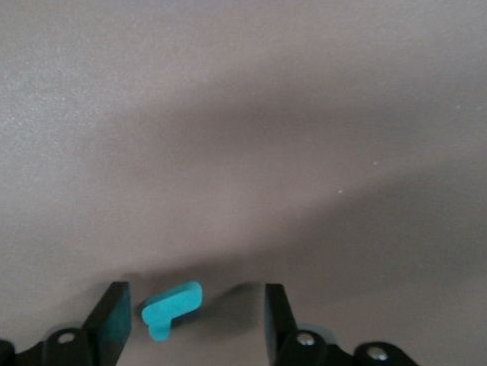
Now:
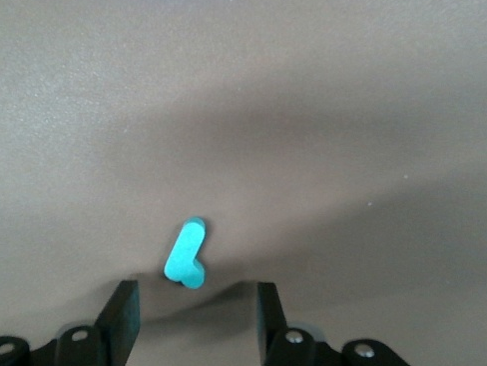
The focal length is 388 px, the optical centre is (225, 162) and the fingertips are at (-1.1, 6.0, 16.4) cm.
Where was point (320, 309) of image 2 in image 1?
[318, 305]
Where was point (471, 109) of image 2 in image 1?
[459, 99]
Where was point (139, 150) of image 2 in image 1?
[129, 147]
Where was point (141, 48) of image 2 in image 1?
[134, 45]
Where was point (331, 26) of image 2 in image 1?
[322, 21]
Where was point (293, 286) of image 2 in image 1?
[290, 282]
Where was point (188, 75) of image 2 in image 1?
[180, 71]
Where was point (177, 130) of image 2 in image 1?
[168, 126]
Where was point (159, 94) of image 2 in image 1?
[151, 91]
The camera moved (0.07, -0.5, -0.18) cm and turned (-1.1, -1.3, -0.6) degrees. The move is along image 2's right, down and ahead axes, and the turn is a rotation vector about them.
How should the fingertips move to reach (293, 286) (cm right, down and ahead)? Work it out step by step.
Match in image 1: (290, 282)
Lens distortion: small
With the camera's turn undone = (290, 282) rotated by (1.1, 1.3, 0.6) degrees = (297, 275)
Parallax in y = 275 - 286 = -11 px
Pixels from centre = 275 - 162 = 113 px
Depth = (focal length * move down - pixels from centre * move ahead) / parallax = (388 * (-0.5) - 113 * (-0.18)) / (-11) = (-194 - (-20.34)) / (-11) = -173.66 / (-11) = 15.8 cm
Right of the camera = (x - centre x) * depth / focal length = (293 - 225) * 15.8 / 388 = 2.8 cm
Down from the camera = (y - centre y) * depth / focal length = (286 - 162) * 15.8 / 388 = 5.0 cm
Offset = (right, down, depth) - fingertips = (2.8, 5.0, 15.8) - (-1.1, 6.0, 16.4) = (3.9, -1.0, -0.6) cm
Between the fingers? maybe
